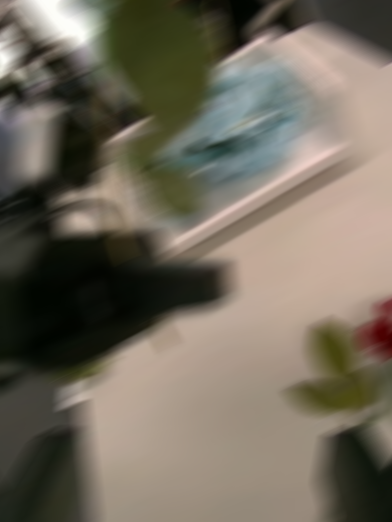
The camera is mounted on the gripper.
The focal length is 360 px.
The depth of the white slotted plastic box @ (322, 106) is 52.8 cm.
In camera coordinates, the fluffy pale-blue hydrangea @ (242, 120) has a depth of 54.4 cm.
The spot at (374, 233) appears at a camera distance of 47.8 cm.
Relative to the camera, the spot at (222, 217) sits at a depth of 56.8 cm.
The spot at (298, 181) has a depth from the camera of 55.2 cm.
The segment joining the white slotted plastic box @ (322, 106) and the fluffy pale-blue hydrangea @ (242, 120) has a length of 11.9 cm.
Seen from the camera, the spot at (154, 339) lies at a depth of 56.3 cm.
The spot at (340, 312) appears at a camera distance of 44.8 cm.
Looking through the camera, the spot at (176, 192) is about 60.6 cm away.
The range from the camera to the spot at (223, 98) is 53.6 cm.
